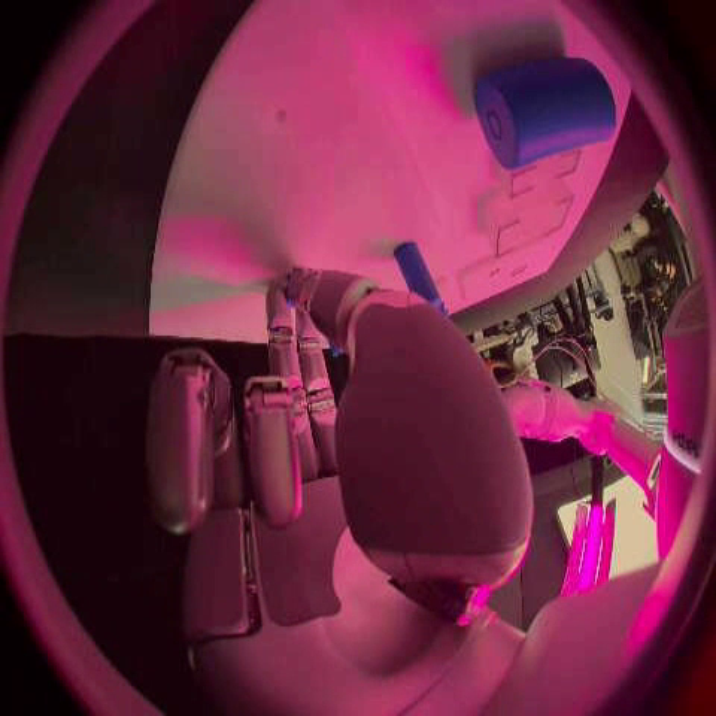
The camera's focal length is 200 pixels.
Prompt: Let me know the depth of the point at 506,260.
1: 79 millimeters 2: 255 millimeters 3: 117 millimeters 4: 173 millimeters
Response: 4

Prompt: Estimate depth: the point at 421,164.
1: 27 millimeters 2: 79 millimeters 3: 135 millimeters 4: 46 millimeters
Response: 2

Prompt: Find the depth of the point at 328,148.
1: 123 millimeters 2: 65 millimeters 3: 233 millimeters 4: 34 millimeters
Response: 2

